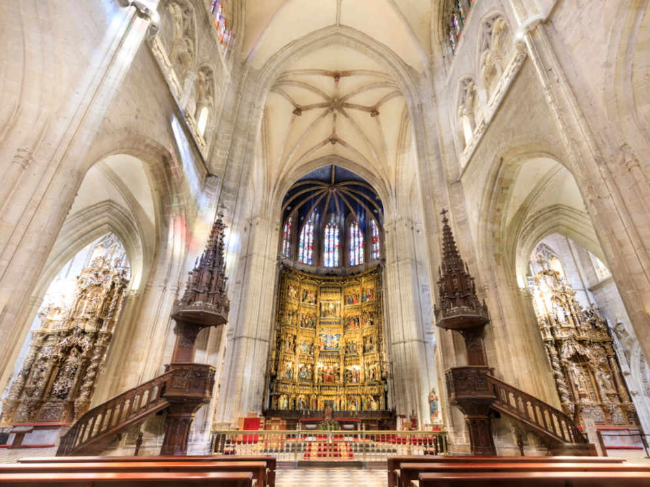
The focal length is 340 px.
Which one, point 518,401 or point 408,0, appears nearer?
point 518,401

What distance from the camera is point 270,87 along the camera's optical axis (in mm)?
13251

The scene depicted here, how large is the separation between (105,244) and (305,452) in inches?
594

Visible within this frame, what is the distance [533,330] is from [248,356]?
38.0 feet

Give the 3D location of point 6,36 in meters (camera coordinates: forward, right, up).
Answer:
(4.90, -4.43, 2.89)

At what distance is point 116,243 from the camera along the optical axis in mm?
17494

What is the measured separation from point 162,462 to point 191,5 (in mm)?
10452

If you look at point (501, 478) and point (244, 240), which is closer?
point (501, 478)

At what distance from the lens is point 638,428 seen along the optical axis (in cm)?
1201

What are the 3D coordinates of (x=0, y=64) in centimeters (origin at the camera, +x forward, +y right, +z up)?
(477, -441, 244)

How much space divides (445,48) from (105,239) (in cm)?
1773

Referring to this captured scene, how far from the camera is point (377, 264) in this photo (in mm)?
24522

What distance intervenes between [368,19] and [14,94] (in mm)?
13240

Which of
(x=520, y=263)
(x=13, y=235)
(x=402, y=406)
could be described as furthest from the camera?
(x=402, y=406)

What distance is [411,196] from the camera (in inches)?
765

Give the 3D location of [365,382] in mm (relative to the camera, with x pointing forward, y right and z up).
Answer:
(20495, 2502, -8492)

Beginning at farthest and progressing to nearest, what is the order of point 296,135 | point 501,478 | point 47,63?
point 296,135, point 47,63, point 501,478

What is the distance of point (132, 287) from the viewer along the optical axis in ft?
34.9

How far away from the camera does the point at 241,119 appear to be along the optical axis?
38.7ft

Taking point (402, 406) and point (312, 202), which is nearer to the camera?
point (402, 406)

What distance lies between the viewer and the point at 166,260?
9302mm

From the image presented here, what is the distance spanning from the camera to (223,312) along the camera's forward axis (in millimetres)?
7516

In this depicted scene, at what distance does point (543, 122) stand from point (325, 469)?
26.7 feet
